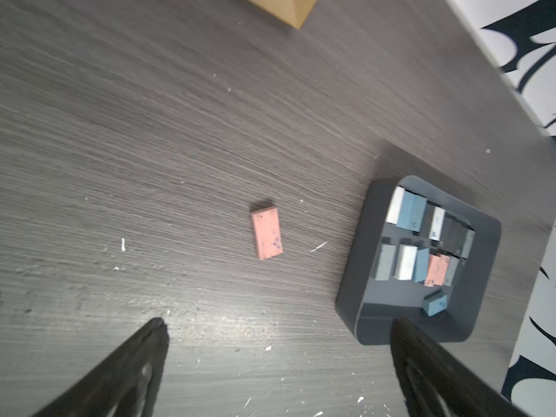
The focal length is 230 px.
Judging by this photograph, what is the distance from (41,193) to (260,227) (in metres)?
0.160

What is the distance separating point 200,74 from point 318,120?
12.0cm

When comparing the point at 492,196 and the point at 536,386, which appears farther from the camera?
the point at 536,386

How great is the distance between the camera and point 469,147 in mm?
376

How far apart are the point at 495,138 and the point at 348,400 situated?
0.469 m

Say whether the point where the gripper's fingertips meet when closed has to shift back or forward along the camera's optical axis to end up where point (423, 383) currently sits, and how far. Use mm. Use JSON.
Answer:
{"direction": "back", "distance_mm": 17}

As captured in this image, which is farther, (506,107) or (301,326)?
(506,107)

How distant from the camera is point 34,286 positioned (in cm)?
16.2

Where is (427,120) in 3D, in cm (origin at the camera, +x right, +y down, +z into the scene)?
(20.6, -11.3, 32.0)

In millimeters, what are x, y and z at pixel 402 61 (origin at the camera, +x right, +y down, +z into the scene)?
(152, -169, 282)

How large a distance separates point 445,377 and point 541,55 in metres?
0.552

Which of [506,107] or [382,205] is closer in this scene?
[382,205]

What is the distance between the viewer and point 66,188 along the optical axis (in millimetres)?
160

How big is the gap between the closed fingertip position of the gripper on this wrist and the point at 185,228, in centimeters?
13.3

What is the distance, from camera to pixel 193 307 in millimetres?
214

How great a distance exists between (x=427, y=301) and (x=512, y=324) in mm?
396

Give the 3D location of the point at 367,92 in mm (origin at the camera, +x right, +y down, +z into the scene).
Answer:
(103, -125, 265)

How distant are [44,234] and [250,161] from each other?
0.159 meters

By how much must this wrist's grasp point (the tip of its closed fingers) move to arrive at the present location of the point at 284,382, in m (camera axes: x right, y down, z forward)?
(0.009, 0.142, 0.180)

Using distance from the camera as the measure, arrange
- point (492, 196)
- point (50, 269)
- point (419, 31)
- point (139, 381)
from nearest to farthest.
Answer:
point (139, 381), point (50, 269), point (419, 31), point (492, 196)

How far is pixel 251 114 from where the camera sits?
8.23 inches

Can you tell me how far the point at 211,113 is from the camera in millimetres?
194

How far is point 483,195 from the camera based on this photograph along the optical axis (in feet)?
1.374

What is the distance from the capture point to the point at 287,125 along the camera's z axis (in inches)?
8.93

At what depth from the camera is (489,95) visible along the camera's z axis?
38.3cm

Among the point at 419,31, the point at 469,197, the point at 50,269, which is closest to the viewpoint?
the point at 50,269

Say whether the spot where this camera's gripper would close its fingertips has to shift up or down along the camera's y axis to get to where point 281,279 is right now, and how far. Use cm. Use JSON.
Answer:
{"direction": "down", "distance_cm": 2.3}
